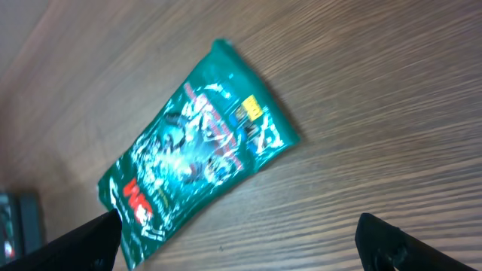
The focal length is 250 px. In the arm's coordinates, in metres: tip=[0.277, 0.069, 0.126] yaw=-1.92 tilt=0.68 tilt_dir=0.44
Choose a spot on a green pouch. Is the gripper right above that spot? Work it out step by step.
Green pouch: pixel (218, 132)
Spot straight below the gripper: (318, 179)
Error right in the picture ≈ -0.095 m
Error up in the picture ≈ 0.043 m
Picture right, in the arm's axes = (cos(yaw), sin(yaw)) = (cos(-1.92), sin(-1.92)) = (-0.342, -0.940)
Picture up, in the arm's axes = (-sin(yaw), cos(yaw)) = (0.940, -0.342)
Move = error right × picture right + error up × picture up = -0.095 × (-0.342, -0.940) + 0.043 × (0.940, -0.342) = (0.073, 0.075) m
Goal = tip + move = (0.277, 0.069) + (0.073, 0.075) = (0.350, 0.144) m
Distance to move = √(0.073² + 0.075²) = 0.105 m
Lined up (within 0.02 m)? 0.105 ≥ 0.02, so no
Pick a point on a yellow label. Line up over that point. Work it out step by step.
Yellow label: pixel (250, 104)
Spot straight below the gripper: (318, 179)
Error right in the picture ≈ -0.057 m
Error up in the picture ≈ 0.069 m
Picture right, in the arm's axes = (cos(yaw), sin(yaw)) = (cos(-1.92), sin(-1.92)) = (-0.342, -0.940)
Picture up, in the arm's axes = (-sin(yaw), cos(yaw)) = (0.940, -0.342)
Move = error right × picture right + error up × picture up = -0.057 × (-0.342, -0.940) + 0.069 × (0.940, -0.342) = (0.084, 0.030) m
Goal = tip + move = (0.277, 0.069) + (0.084, 0.030) = (0.361, 0.099) m
Distance to move = √(0.084² + 0.030²) = 0.089 m
Lined up already (within 0.02 m)? 0.089 ≥ 0.02, so no
